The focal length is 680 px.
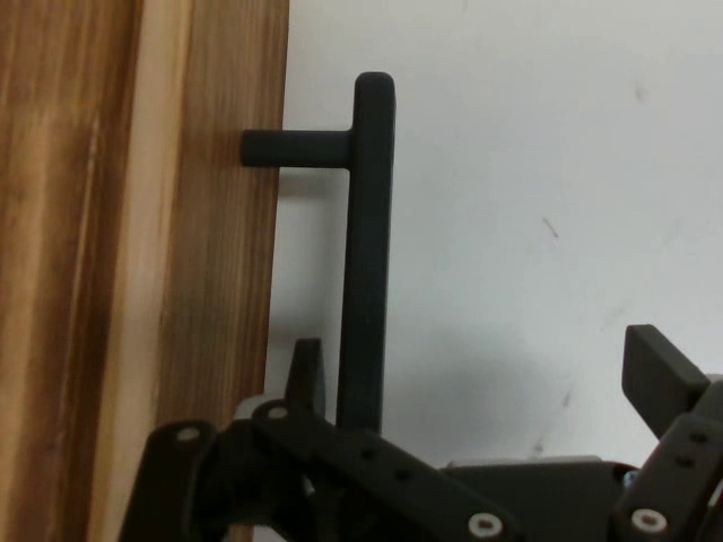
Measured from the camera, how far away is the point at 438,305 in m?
0.281

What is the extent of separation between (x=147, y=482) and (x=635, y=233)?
0.729ft

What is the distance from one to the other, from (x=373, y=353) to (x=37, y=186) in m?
0.107

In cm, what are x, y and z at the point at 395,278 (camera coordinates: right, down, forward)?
(1.4, 0.3, 28.6)

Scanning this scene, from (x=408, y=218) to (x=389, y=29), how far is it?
0.087m

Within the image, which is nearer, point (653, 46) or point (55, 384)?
point (55, 384)

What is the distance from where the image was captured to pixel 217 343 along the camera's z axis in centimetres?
22.3

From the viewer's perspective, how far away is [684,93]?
0.281 meters

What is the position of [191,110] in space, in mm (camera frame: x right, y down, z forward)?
(-49, -46, 196)

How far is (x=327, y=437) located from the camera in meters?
0.122

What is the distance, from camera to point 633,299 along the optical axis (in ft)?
0.886

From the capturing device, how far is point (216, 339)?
22.3 cm

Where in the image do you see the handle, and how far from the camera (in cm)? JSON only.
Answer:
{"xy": [368, 248], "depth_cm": 22.4}

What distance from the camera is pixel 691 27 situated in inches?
11.24

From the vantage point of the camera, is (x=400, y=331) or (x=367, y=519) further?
(x=400, y=331)

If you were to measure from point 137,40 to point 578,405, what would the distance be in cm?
20.2

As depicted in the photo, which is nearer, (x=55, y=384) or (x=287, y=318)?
(x=55, y=384)

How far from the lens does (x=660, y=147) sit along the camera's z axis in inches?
10.98
